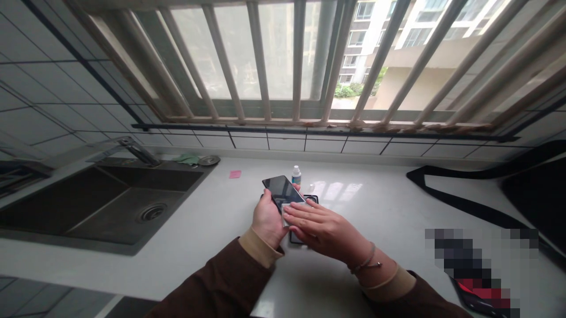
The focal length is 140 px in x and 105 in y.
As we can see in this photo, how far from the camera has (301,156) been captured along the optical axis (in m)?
0.622

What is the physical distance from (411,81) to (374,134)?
20.2 centimetres

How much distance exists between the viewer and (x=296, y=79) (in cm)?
39.5

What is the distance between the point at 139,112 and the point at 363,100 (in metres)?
0.774

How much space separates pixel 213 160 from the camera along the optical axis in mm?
616

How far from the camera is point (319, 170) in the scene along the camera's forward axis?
0.718 metres

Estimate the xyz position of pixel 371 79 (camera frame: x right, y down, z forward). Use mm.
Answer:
(226, -286, 380)

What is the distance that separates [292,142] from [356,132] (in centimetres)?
23.6

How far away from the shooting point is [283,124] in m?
0.509

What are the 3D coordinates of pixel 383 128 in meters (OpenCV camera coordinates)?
(0.322, -0.138, 0.475)

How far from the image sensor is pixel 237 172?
22.04 inches

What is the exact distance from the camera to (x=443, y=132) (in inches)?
18.33

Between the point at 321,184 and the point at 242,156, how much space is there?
0.506 m

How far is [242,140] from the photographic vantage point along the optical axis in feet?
1.910

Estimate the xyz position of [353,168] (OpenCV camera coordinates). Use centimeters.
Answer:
(29.9, 5.2, 64.4)

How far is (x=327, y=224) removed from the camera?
25.1 cm

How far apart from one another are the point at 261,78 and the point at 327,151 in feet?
1.296
